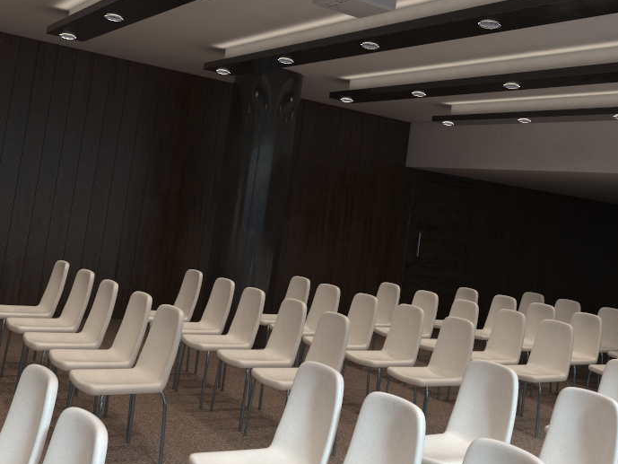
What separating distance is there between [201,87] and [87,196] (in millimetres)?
2000

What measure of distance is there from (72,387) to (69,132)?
197 inches

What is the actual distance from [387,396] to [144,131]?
7.31m

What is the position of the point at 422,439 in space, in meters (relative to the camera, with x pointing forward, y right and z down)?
(3.02, 0.43, 0.77)

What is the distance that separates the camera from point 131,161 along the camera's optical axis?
983 cm

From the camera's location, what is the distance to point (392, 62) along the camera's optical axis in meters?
7.66

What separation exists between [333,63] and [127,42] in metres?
2.27

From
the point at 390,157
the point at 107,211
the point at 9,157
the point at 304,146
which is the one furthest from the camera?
the point at 390,157

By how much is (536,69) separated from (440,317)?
6858mm

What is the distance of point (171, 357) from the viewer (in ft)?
15.8

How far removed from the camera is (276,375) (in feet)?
18.1

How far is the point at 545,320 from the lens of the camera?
23.1ft

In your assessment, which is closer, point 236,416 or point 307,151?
point 236,416

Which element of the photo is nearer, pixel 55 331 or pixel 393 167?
pixel 55 331

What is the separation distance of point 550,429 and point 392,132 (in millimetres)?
8389

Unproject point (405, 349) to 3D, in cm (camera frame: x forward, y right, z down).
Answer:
(674, 82, 98)

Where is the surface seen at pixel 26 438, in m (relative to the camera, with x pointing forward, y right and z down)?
(3.02, -1.02, 0.74)

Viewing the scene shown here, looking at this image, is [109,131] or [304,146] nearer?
[109,131]

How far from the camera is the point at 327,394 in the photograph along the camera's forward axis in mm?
3633

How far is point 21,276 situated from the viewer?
9.31 meters

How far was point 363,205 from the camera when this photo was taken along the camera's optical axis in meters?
11.8

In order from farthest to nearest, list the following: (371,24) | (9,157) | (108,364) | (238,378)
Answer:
(9,157) → (238,378) → (371,24) → (108,364)

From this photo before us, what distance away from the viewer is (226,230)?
8.91 metres
